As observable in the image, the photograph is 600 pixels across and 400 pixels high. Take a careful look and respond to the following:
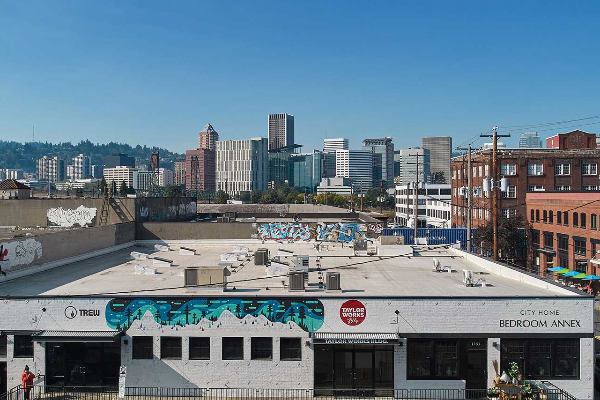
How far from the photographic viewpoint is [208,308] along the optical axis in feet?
68.4

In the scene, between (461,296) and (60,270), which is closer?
(461,296)

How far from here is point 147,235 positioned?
45025 mm

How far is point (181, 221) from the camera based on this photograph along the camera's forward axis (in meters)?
53.3

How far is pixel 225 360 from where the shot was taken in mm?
20588

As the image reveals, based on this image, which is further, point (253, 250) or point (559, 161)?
point (559, 161)

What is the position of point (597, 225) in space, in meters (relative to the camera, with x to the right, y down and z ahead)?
(27.37, 2.48, 51.07)

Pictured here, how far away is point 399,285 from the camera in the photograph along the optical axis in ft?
82.8

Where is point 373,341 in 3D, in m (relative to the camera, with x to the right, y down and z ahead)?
(2.67, 5.21, 19.88)

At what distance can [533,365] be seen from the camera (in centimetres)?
2064

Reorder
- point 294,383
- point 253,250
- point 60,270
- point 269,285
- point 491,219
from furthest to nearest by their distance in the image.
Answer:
1. point 491,219
2. point 253,250
3. point 60,270
4. point 269,285
5. point 294,383

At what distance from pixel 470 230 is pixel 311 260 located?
16310 mm

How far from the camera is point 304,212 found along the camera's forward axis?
7746 centimetres

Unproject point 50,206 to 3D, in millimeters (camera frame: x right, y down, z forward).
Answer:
(-20870, 604, 44976)

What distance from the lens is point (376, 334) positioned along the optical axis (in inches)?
804

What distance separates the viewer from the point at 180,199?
59.4 metres

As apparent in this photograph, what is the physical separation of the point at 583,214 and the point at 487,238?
9162 mm

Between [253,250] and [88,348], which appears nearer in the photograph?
[88,348]

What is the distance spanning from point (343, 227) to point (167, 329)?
28.0m

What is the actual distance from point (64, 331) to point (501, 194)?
2780 inches

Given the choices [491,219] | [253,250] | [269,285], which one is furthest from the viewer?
[491,219]

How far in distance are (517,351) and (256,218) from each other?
4737cm

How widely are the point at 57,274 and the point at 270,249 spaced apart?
49.4 feet
